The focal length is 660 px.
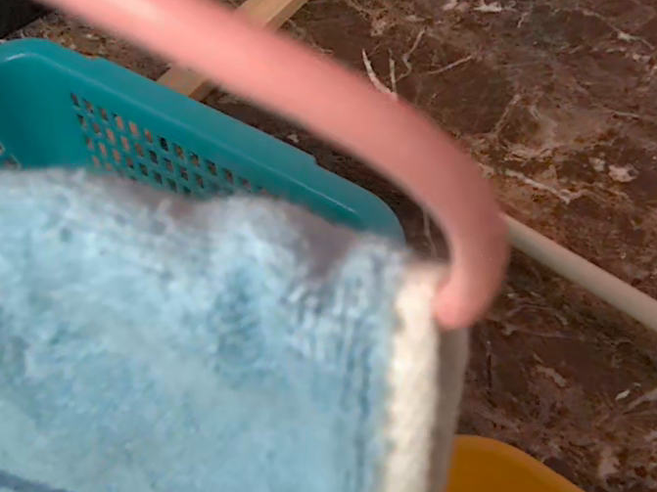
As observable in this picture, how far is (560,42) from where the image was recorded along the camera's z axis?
0.430m

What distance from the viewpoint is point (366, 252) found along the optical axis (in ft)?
0.235

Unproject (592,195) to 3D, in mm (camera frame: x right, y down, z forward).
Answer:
(153, -28, 371)

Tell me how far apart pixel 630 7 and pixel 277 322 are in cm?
45.3

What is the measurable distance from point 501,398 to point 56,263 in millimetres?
278

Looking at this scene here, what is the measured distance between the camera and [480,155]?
1.295 feet

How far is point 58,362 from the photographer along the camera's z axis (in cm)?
8.9

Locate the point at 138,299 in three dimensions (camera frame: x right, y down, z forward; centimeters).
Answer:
(-2.2, 0.6, 7.8)

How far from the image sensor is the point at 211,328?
0.077 m

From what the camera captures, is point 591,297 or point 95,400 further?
point 591,297

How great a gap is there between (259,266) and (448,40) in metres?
0.407

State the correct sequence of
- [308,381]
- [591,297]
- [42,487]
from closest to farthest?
1. [308,381]
2. [42,487]
3. [591,297]

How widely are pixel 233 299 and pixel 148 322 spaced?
1.2 centimetres

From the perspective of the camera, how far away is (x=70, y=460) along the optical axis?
111 mm

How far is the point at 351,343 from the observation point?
2.86 inches

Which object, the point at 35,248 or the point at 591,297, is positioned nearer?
the point at 35,248

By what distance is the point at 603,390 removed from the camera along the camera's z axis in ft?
1.039

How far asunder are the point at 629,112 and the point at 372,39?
17.8cm

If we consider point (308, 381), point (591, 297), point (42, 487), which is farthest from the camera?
point (591, 297)

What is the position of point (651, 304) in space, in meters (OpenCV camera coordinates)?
(0.157, 0.026, 0.312)

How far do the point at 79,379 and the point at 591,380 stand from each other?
0.284m

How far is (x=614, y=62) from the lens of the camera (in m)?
0.416
